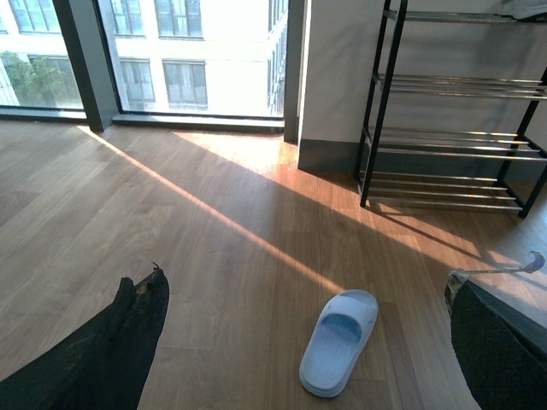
**Question:** In the real world, how wide is the pale blue slide located at 346,320? Say it as you would aloud.
**Answer:** eighty-eight millimetres

**Question:** Please tell me the depth of the pale blue slide located at 346,320 as seen from the camera. Say it as you would aloud.
**Answer:** six hundred fifty millimetres

